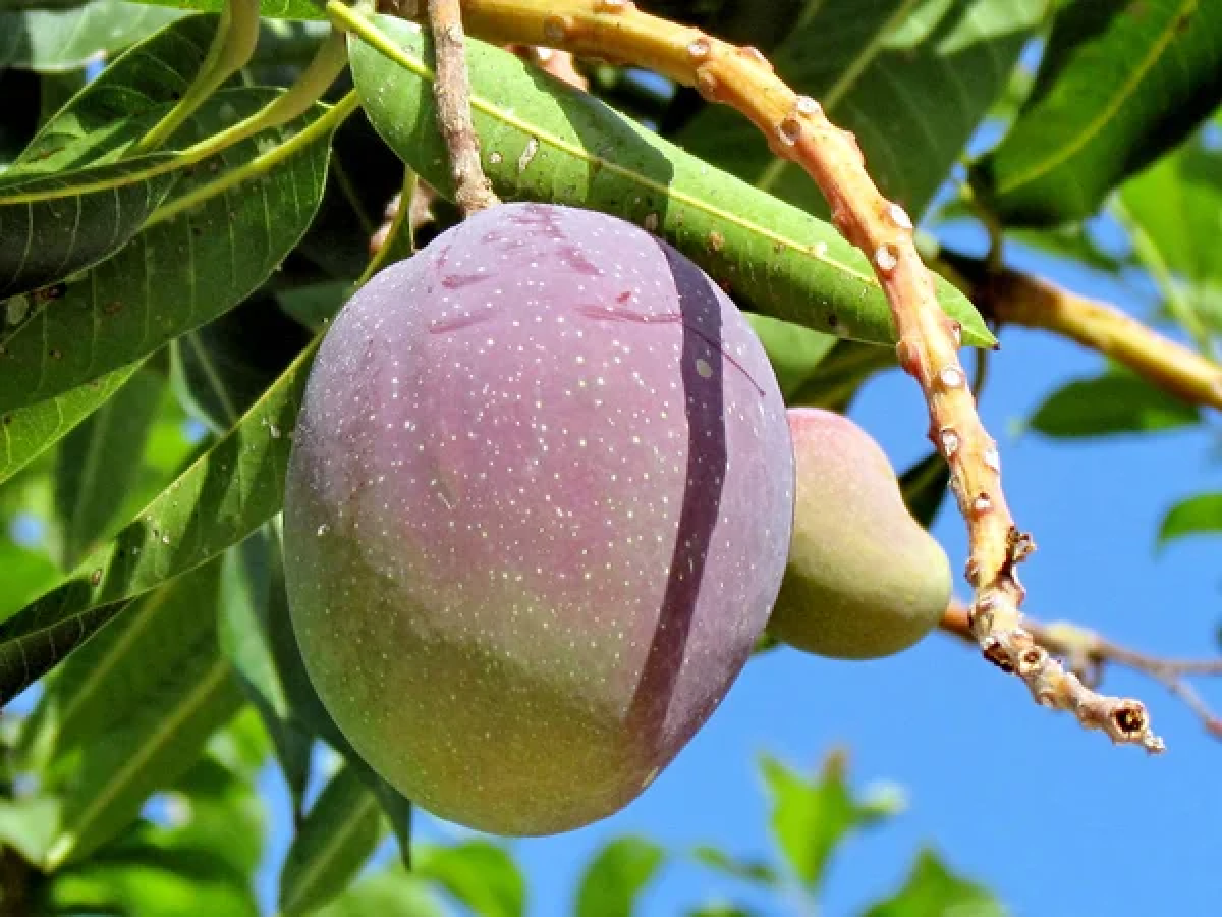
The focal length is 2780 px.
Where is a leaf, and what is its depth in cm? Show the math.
Location: (632, 182)
Edge pixels: (351, 54), (992, 341)
Size in the image = √((992 − 351)² + (341 − 54)²) = 702 px
Physical size ≈ 13.2 cm
Depth = focal length × physical size / size in the image = 2780 × 13.2 / 702 = 52.3 cm
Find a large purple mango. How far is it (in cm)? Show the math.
Location: (536, 516)
Edge pixels: (487, 828), (579, 210)
Size in the image = √((579 − 487)² + (828 − 210)²) = 625 px
Physical size ≈ 10.4 cm
Depth = focal length × physical size / size in the image = 2780 × 10.4 / 625 = 46.3 cm
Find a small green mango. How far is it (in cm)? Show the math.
Location: (854, 549)
Edge pixels: (827, 412), (874, 657)
Size in the image = √((874 − 827)² + (657 − 412)²) = 249 px
Physical size ≈ 5.3 cm
Depth = focal length × physical size / size in the image = 2780 × 5.3 / 249 = 59.2 cm
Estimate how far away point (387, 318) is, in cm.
47.9
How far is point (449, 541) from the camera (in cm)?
45.3
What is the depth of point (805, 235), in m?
0.518
